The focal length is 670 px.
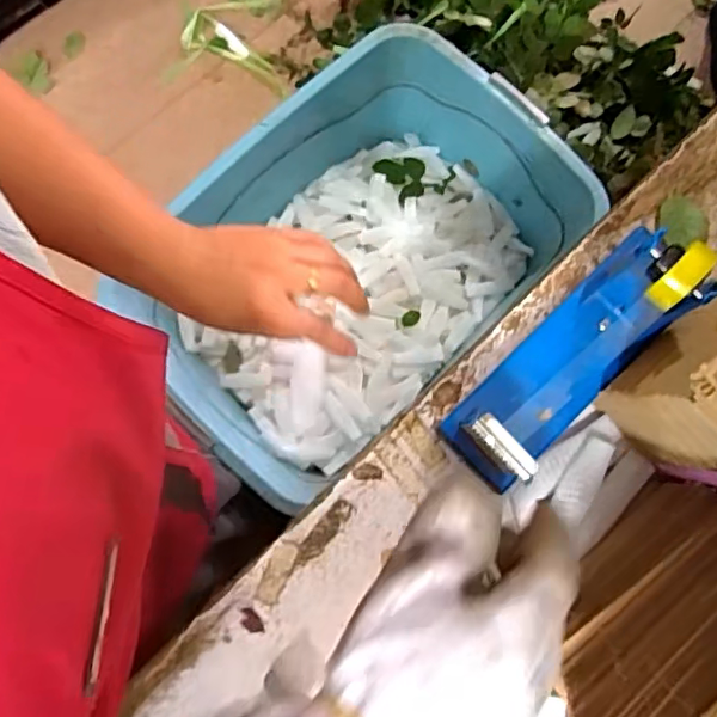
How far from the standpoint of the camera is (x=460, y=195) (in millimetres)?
1206

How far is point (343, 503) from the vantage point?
474mm

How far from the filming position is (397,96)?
3.744 ft

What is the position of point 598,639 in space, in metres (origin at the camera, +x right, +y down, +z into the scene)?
(0.121, 0.141, 0.346)

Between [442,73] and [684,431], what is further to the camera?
[442,73]

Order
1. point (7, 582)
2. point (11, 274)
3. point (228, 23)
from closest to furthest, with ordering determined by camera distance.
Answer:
point (7, 582), point (11, 274), point (228, 23)

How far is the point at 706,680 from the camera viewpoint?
28.0 cm

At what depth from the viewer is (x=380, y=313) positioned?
1.118 metres

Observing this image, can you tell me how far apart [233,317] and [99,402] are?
0.223 metres

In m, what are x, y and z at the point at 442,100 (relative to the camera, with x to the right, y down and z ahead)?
(0.144, -0.441, 1.109)

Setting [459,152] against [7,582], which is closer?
[7,582]

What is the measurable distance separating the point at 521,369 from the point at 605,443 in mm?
73

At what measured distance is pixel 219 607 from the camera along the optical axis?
18.54 inches

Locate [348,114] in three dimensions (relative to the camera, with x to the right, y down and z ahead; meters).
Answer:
(-0.017, -0.419, 1.122)

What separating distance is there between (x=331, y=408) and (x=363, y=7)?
0.918m

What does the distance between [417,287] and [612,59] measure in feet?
2.211

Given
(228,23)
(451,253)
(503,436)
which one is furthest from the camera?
(228,23)

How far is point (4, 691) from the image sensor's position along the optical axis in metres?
0.183

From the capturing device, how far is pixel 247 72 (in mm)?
1429

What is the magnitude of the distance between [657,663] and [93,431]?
259mm

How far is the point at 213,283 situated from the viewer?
43.6cm

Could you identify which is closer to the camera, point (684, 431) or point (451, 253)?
point (684, 431)

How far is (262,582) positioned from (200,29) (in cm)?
134.6
